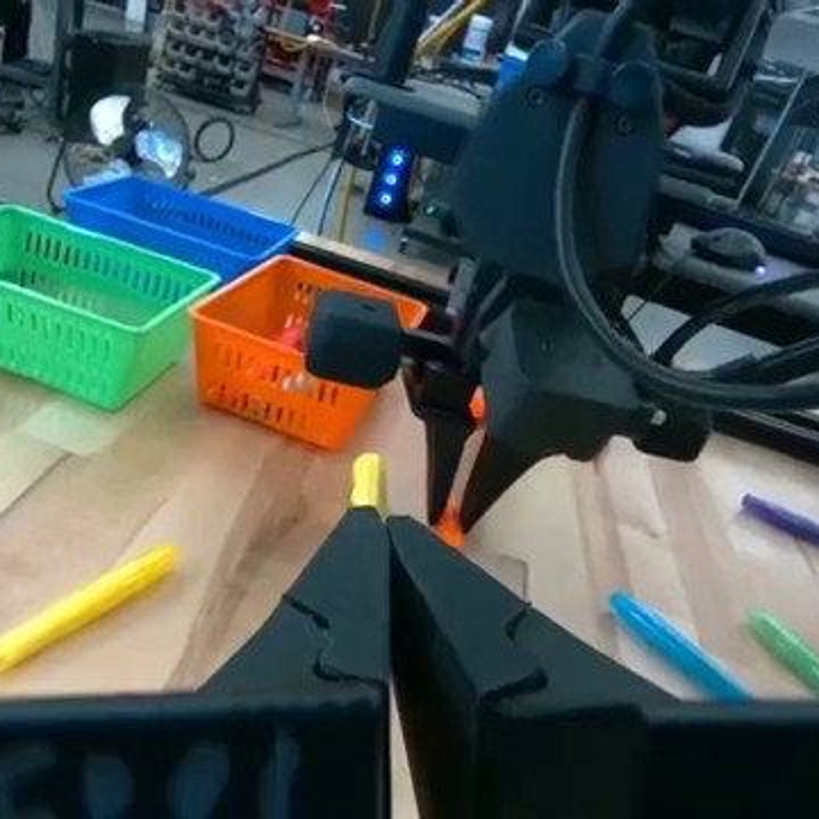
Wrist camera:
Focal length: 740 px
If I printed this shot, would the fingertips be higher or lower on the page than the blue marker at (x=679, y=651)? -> Higher.
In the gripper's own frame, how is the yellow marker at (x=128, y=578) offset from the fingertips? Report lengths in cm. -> 8.6 cm to the left, 10.1 cm down, 14.9 cm forward.
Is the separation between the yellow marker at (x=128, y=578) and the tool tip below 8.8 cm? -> No.
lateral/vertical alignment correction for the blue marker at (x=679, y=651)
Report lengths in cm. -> 15.0 cm to the right, 15.9 cm down.
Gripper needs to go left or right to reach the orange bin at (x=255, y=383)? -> Left.
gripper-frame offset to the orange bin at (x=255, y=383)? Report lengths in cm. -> 4.9 cm to the left, 6.6 cm down, 29.0 cm forward.
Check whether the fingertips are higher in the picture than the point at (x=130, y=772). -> Yes.
